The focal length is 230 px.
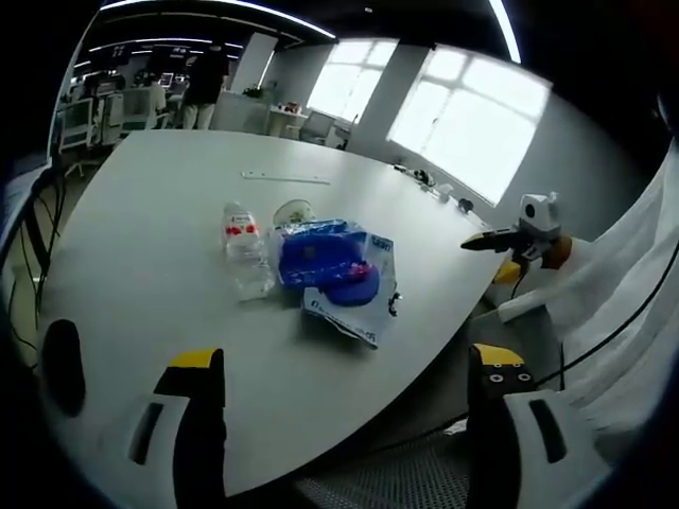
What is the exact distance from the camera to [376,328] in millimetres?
274

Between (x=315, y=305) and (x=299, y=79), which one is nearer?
(x=315, y=305)

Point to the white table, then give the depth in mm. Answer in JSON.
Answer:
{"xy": [159, 202], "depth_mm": 311}

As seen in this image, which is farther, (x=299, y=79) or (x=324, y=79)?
(x=299, y=79)

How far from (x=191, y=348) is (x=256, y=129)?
5.657 feet

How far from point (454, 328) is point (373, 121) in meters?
3.285

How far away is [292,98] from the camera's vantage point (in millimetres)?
4241

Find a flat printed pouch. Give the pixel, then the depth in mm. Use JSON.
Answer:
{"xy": [355, 302], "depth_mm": 296}

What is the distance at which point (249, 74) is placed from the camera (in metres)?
3.845

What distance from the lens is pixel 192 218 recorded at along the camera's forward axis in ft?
1.054

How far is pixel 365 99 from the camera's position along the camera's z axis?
2995 mm

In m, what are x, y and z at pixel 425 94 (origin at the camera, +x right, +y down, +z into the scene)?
(1.058, -2.096, 2.295)

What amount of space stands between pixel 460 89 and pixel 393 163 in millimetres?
1431

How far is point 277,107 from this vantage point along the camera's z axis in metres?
3.043

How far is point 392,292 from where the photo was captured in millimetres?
328

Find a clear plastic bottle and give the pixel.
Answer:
(243, 250)

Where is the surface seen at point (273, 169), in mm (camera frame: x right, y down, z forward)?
(-228, -261, 640)

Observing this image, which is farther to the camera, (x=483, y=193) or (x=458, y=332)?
(x=483, y=193)

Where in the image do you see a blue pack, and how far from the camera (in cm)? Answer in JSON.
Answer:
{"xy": [321, 255], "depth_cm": 30.6}

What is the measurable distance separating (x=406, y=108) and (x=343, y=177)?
2.547m

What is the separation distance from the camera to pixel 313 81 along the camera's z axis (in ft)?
12.204
